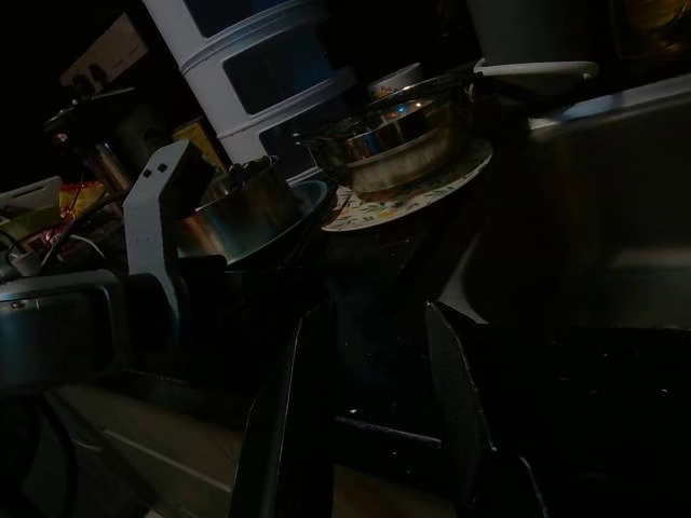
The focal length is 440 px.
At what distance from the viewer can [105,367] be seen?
0.762 feet

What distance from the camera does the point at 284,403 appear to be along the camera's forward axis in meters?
0.073

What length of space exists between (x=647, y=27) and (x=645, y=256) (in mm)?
250

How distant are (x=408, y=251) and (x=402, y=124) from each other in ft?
0.385

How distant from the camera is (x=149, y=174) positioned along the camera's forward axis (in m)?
0.286

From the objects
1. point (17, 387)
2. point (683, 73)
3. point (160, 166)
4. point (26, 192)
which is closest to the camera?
point (17, 387)

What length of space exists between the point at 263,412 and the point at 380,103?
42.5cm

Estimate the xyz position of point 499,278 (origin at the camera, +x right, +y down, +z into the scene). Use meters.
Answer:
(0.134, 0.024, 0.375)

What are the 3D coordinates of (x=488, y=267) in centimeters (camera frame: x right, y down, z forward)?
(12.0, 1.3, 36.1)

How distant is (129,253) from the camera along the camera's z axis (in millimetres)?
274

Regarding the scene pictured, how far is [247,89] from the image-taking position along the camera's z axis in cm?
57.4

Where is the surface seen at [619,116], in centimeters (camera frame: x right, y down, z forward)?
(29.4, -14.4, 46.3)

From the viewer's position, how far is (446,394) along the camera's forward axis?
0.291ft

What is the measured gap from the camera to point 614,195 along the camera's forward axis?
1.575ft

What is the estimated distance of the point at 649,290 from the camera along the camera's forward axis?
47.2cm

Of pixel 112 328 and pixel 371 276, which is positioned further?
pixel 371 276

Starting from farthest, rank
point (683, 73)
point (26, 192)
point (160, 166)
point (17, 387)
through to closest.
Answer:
point (26, 192), point (683, 73), point (160, 166), point (17, 387)

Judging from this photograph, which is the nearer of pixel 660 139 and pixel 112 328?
pixel 112 328

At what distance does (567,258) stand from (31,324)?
20.04 inches

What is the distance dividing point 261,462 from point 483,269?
31.2cm

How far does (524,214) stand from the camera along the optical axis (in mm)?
443

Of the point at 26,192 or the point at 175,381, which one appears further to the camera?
the point at 26,192

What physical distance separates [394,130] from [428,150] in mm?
37
